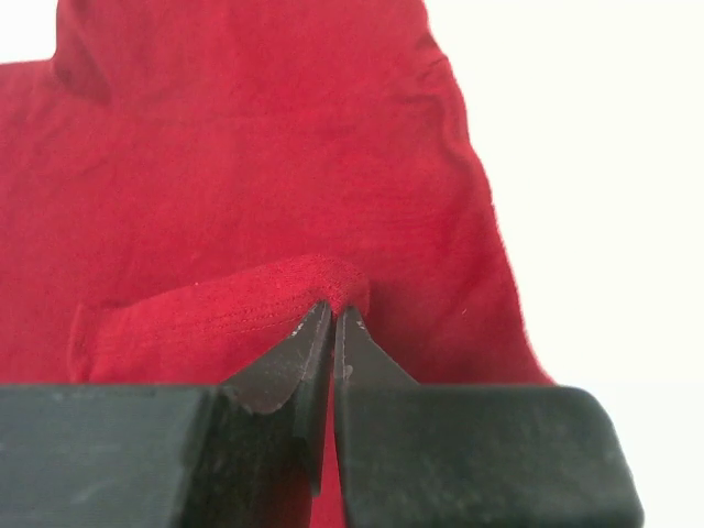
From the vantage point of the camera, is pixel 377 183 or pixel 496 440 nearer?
pixel 496 440

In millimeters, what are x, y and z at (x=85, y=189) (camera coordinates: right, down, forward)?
(-160, -48, 255)

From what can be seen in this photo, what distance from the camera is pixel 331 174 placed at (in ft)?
0.690

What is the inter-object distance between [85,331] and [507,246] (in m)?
0.235

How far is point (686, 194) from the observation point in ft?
0.561

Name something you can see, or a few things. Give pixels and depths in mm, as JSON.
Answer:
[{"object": "red cloth", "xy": [220, 308], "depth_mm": 210}]

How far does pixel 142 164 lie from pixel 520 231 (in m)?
0.206

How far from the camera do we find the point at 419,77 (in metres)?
0.198

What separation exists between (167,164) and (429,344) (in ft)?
0.567

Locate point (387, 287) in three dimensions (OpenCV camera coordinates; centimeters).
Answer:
(1.6, 0.7, 19.0)

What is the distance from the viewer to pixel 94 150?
25.6 centimetres

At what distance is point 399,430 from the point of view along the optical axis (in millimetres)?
32

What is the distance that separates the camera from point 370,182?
0.670 feet

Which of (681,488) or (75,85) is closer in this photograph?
(681,488)

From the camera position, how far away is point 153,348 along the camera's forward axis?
22.3cm

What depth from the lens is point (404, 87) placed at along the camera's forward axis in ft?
0.662

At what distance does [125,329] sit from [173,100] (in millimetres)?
130

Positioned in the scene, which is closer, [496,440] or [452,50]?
[496,440]
